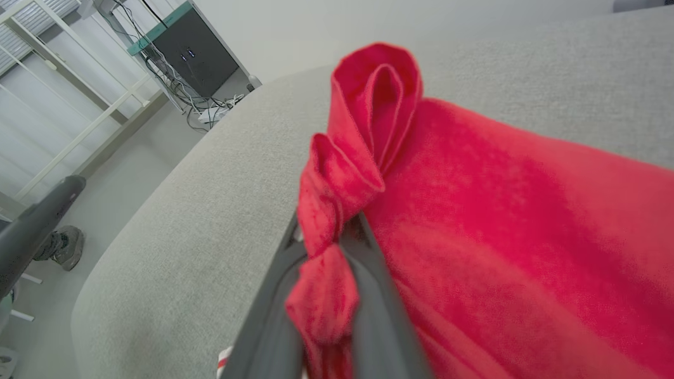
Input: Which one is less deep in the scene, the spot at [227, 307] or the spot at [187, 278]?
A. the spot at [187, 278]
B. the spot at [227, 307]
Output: B
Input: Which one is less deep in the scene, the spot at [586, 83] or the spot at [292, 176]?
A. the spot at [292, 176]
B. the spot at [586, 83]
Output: B
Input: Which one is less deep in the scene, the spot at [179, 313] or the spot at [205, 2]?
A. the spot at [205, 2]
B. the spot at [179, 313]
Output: B
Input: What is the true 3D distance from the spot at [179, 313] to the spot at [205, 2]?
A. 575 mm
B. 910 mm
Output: B
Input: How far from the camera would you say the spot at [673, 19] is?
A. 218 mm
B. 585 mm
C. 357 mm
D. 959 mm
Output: A
